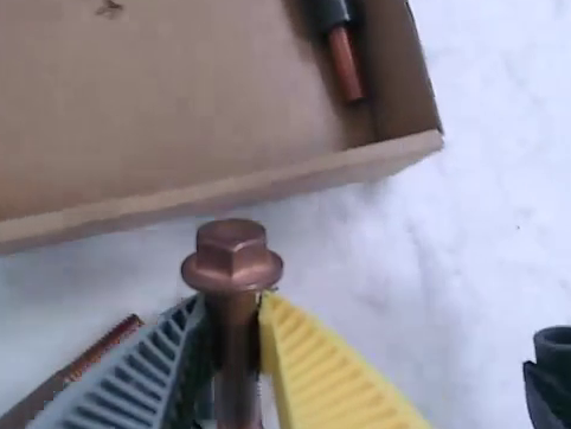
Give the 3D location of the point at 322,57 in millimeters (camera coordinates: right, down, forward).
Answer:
(15, -65, 223)

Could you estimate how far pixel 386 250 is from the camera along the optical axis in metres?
0.215

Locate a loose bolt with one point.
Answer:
[52,395]

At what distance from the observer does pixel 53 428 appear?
0.286 feet

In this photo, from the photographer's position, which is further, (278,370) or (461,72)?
(461,72)

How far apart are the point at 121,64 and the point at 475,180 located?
15.2 centimetres

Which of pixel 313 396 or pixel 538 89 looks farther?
pixel 538 89

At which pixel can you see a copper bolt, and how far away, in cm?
[231,264], 11.0 cm

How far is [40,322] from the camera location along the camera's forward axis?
0.181 meters

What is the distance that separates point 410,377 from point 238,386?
0.108 meters

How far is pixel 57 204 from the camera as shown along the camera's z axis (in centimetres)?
18.7

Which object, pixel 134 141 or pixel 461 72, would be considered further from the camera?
pixel 461 72

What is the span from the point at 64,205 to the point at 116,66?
5.7 centimetres

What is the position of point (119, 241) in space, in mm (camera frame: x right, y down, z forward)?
(-61, 10, 192)

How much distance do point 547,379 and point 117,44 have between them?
190mm

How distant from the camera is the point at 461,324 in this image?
216 millimetres

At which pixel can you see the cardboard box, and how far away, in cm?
(183, 205), 16.2 cm

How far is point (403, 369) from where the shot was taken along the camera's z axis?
0.206 meters

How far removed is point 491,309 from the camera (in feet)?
0.721

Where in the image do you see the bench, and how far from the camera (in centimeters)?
[489,224], 22.7 centimeters

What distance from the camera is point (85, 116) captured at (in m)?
0.196
